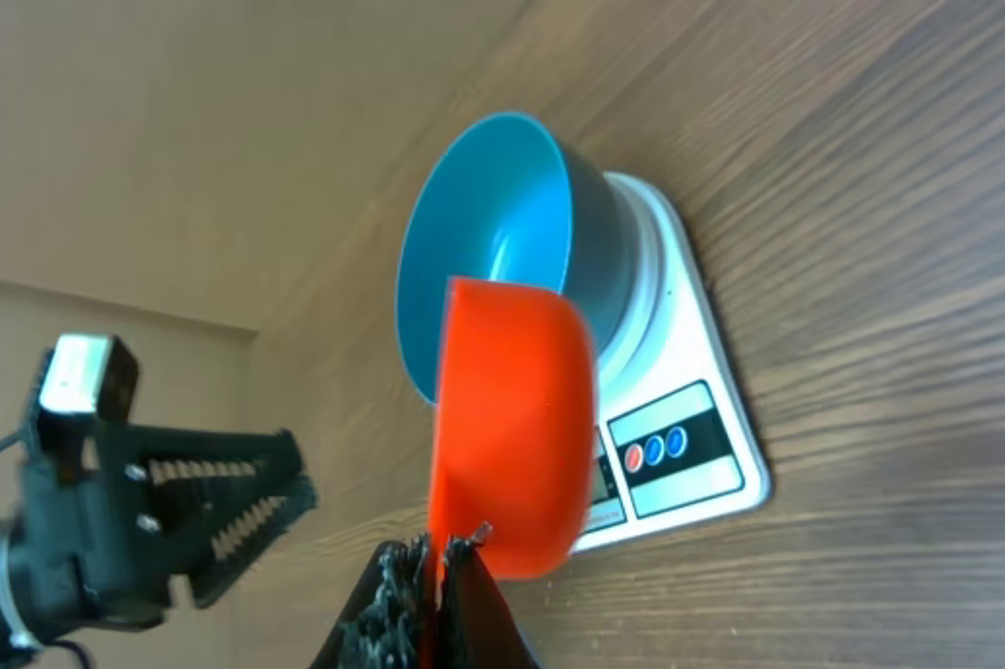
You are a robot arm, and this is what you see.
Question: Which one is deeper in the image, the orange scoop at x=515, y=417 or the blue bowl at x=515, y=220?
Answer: The blue bowl, it's more distant.

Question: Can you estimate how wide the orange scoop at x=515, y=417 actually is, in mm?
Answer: My estimate is 28 mm.

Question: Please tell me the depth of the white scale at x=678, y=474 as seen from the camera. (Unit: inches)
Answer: 12.4 in.

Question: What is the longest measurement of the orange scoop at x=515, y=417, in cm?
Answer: Probably 5.4 cm.

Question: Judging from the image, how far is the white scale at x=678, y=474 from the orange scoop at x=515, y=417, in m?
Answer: 0.239 m or so.

